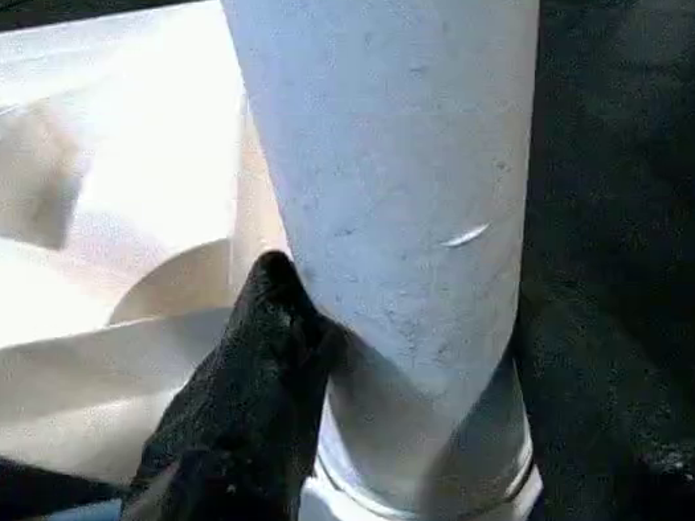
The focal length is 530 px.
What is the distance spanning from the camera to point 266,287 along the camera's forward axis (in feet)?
0.298

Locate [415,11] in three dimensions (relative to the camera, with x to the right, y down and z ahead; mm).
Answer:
(8, -29, 60)

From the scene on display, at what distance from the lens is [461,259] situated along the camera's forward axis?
0.077 meters

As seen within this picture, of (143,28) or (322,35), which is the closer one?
(322,35)

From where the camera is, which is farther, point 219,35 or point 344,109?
point 219,35

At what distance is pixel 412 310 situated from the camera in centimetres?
8.2

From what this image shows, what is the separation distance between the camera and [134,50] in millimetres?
388

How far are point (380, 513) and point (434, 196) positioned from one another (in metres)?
0.076

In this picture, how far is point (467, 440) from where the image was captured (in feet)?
0.325

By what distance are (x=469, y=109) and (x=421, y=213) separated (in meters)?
0.015

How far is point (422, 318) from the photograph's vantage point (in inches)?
3.24

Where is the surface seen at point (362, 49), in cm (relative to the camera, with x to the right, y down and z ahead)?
(0.2, -2.6, 6.3)

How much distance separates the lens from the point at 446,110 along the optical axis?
6.6 centimetres

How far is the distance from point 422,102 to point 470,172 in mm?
12

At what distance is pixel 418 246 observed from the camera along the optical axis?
0.249 ft
